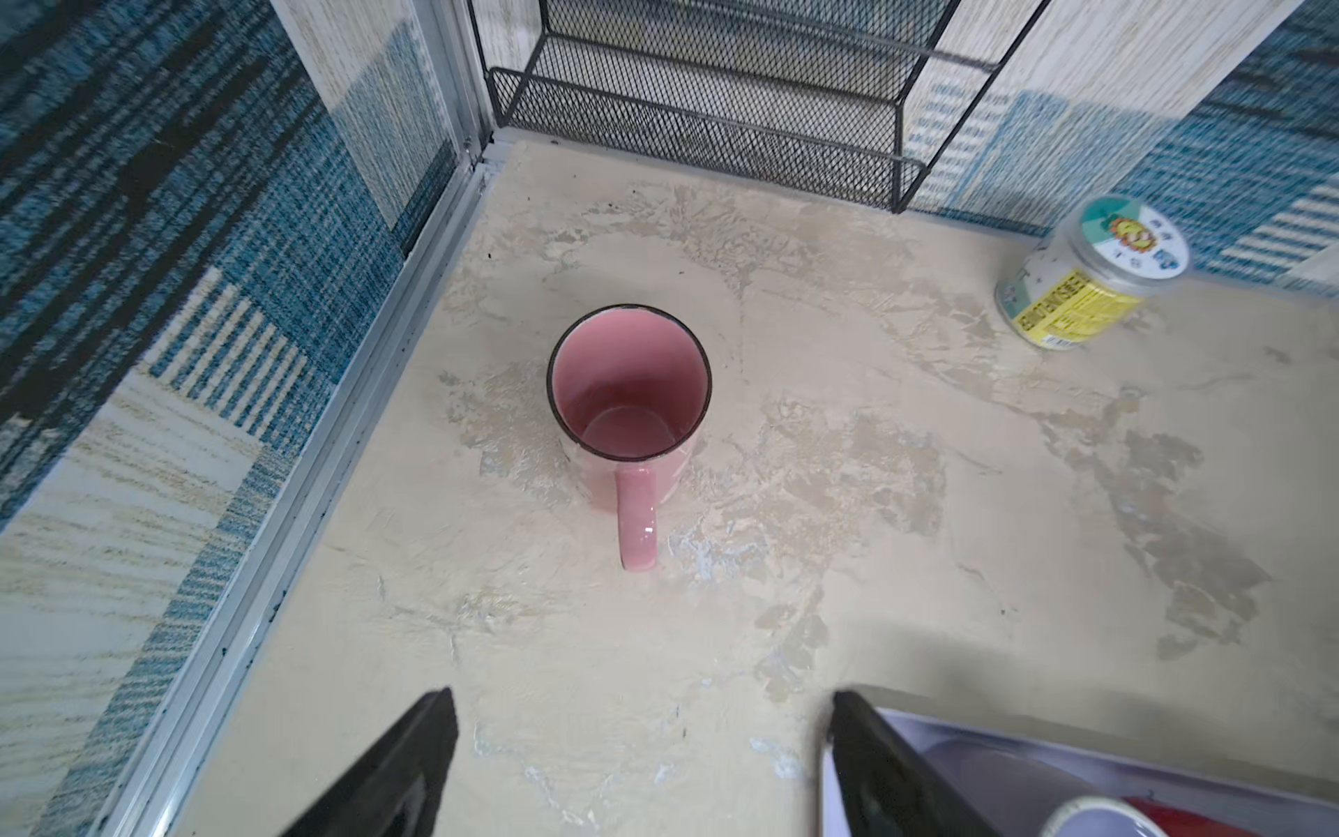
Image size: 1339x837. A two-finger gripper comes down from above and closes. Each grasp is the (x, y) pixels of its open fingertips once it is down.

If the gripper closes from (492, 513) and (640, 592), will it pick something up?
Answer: No

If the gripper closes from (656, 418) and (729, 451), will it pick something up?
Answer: Yes

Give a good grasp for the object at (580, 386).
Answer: [[543, 419], [699, 465]]

